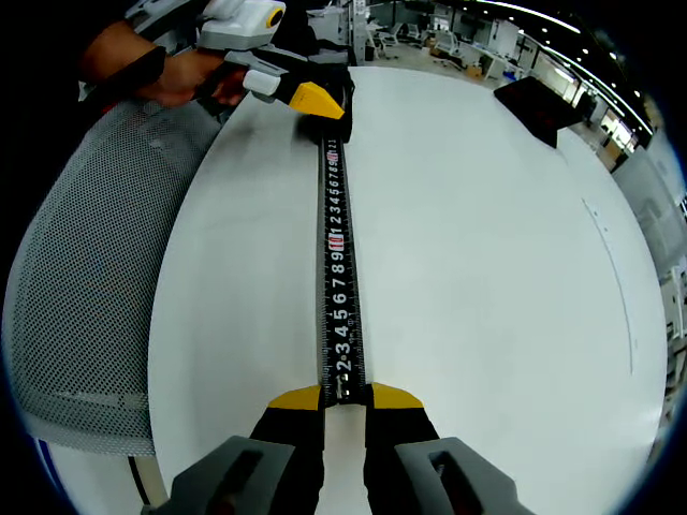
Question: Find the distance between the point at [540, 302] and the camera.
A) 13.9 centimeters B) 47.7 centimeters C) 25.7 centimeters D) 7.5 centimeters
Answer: A) 13.9 centimeters

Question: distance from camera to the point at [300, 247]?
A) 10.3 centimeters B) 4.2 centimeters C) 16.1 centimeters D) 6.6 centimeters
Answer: C) 16.1 centimeters

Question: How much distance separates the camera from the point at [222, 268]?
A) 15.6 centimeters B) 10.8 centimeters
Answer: A) 15.6 centimeters

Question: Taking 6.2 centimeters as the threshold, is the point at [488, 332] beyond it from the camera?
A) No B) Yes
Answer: B) Yes

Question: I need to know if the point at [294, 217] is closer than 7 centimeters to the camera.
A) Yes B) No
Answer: B) No

